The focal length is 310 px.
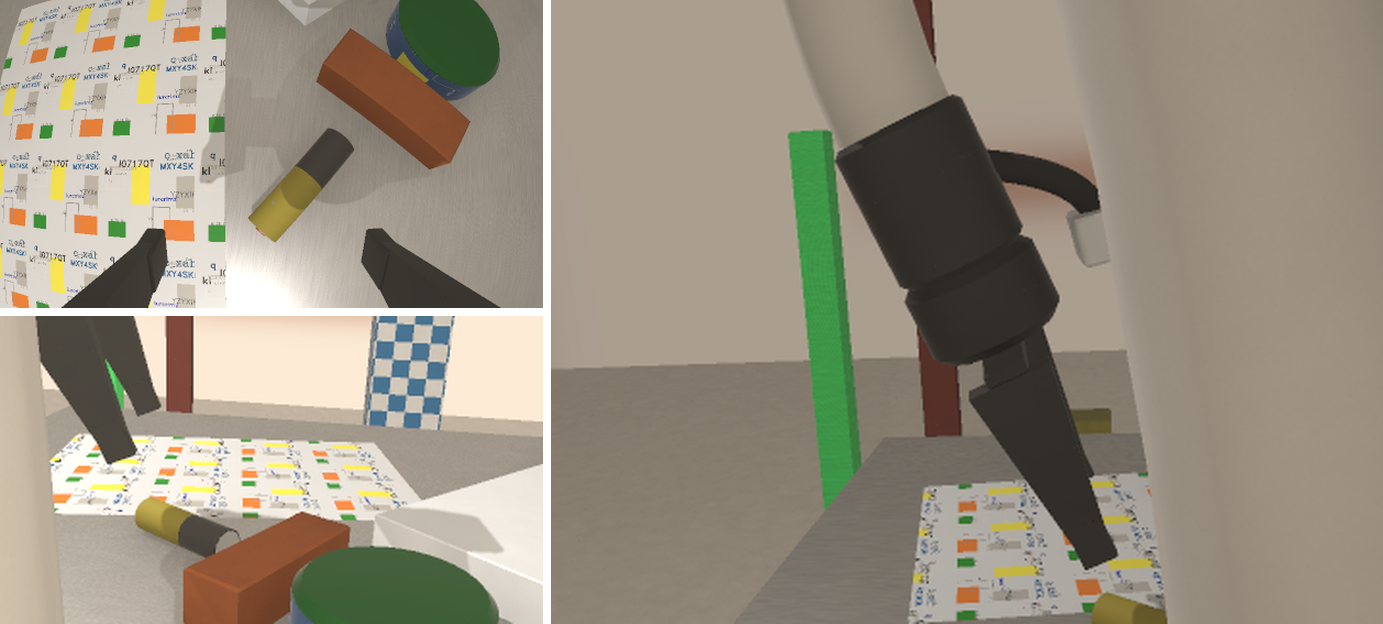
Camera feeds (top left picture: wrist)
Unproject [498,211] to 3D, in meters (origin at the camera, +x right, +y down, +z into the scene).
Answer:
(0.168, 0.044, 0.187)

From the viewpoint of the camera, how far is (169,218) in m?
0.184

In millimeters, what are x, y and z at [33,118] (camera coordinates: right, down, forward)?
(-185, -26, 194)

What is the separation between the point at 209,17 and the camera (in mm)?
210

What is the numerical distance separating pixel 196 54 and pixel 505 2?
0.294m

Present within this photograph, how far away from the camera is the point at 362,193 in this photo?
189mm

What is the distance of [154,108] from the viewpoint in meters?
0.197

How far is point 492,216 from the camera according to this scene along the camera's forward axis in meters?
0.187

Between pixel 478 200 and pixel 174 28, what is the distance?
251 millimetres

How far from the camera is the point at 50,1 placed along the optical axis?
21.5 centimetres

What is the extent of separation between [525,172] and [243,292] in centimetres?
22.9

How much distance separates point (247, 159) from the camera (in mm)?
192

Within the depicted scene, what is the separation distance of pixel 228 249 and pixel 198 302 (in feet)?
0.131

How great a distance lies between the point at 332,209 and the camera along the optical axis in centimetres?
18.7

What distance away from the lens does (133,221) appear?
18.3cm

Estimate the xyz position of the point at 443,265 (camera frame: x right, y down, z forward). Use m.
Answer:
(0.116, 0.075, 0.181)
